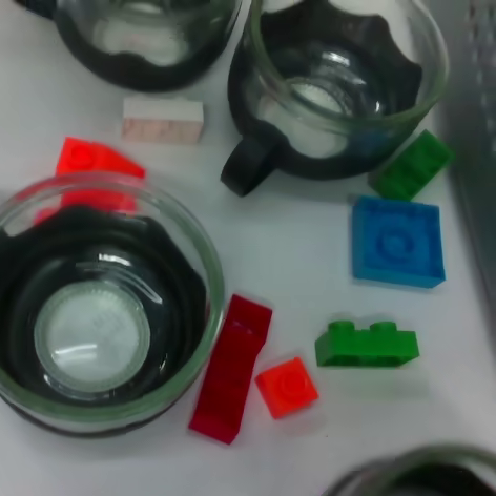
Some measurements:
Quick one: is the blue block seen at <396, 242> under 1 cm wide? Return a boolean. false
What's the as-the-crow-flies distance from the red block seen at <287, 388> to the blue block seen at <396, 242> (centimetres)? 7.7 cm
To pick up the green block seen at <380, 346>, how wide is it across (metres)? 0.014 m
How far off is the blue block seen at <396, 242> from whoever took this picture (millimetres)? 252 mm
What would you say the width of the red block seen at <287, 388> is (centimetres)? 1.8 cm
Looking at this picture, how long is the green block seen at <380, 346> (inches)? 1.4 in
